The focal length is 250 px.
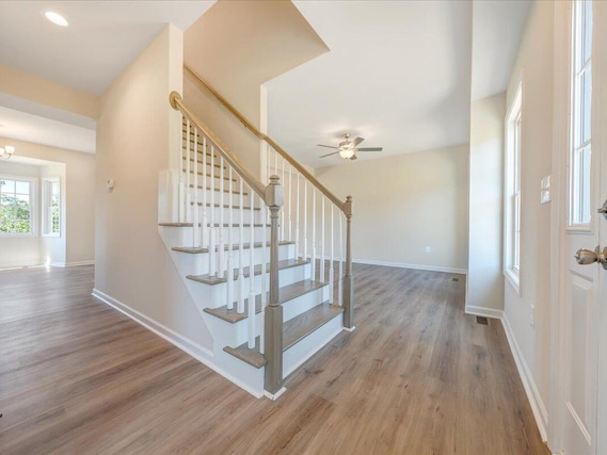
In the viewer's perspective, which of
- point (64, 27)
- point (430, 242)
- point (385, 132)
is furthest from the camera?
point (430, 242)

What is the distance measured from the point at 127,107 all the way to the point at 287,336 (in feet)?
9.19

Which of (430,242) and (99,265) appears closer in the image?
(99,265)

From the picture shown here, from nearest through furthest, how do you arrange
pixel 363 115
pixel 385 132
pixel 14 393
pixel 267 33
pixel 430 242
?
pixel 14 393 < pixel 267 33 < pixel 363 115 < pixel 385 132 < pixel 430 242

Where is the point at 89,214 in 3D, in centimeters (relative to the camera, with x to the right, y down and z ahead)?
(-504, -30, 583)

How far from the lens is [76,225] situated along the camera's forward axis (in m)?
5.65

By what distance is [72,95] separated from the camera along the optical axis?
2.93m

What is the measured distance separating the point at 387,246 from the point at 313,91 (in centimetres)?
405

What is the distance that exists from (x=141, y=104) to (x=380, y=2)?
228cm

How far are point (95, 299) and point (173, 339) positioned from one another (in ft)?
6.01

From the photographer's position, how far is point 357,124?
4182 mm

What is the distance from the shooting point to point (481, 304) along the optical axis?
9.00 ft

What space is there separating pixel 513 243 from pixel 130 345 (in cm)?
352

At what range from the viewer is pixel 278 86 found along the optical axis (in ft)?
9.94

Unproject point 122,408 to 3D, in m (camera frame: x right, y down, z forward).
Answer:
(-0.96, 0.96, 1.31)

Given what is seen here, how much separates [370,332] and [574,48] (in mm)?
2137

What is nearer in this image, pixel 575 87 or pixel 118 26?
pixel 575 87

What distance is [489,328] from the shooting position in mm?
2387

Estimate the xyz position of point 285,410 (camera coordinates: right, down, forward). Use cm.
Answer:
(-10, 97, 133)

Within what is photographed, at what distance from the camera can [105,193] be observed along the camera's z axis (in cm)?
292

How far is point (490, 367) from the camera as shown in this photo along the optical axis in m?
1.76

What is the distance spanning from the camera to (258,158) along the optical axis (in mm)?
2860
